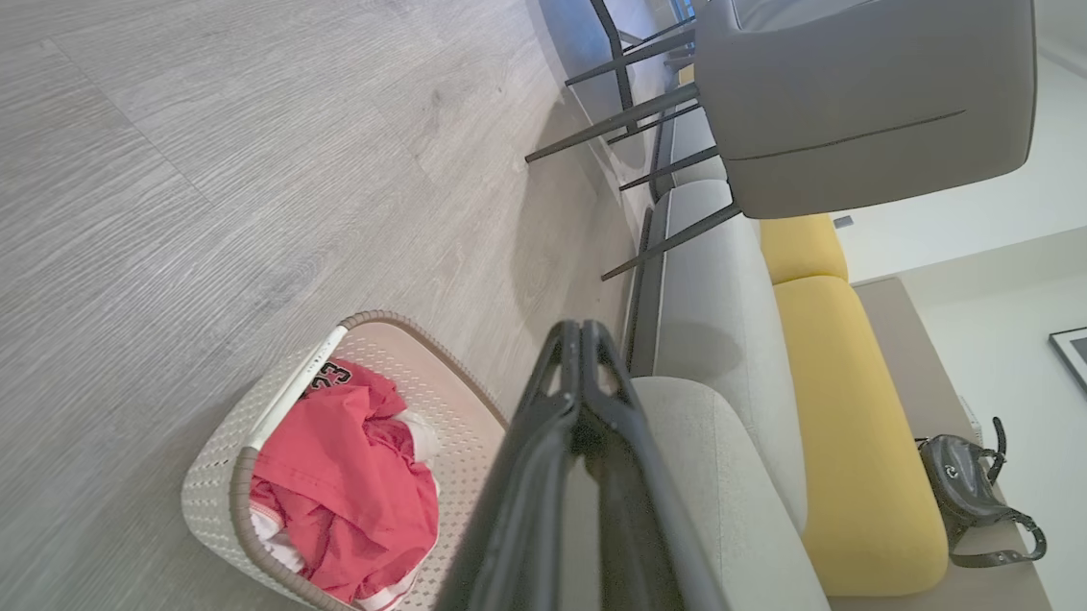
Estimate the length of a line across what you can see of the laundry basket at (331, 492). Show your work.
Physical size ≈ 23.4 cm
Endpoints: (284, 595), (410, 323)
Size in the image = √((410 − 284)² + (595 − 323)²) = 300 px
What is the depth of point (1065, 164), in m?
2.364
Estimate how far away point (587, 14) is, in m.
1.834
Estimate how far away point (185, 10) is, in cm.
49.1
